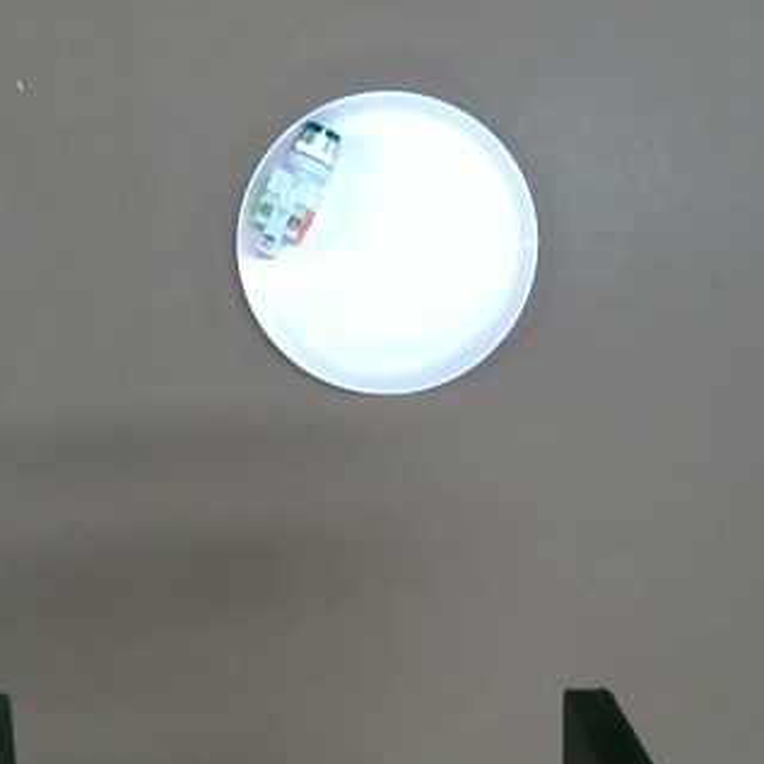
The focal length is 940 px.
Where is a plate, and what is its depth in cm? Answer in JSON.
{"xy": [406, 283], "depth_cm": 58.9}
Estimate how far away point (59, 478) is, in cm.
60.9
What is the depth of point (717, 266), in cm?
58.5
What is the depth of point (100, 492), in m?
0.610
